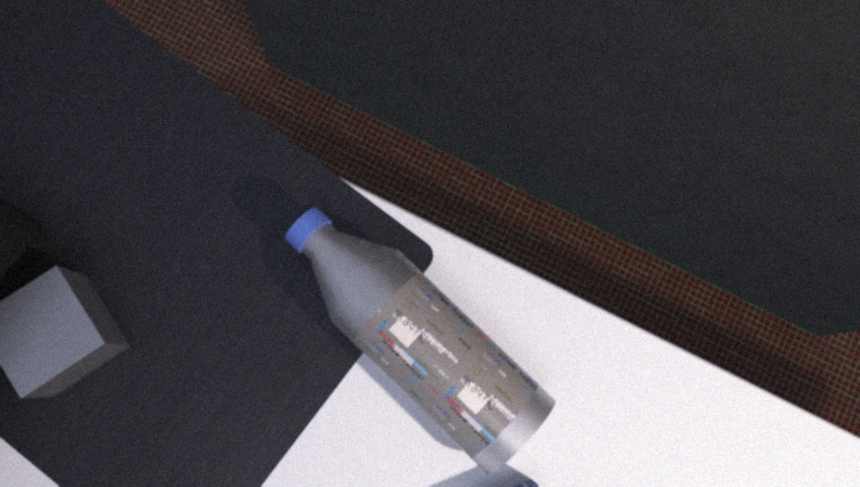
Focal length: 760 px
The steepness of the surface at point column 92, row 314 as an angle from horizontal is 89 degrees.
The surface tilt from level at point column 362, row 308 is 24 degrees.
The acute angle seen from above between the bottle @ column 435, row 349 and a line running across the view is 44 degrees.
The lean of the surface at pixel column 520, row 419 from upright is 80 degrees.
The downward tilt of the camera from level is 80 degrees.
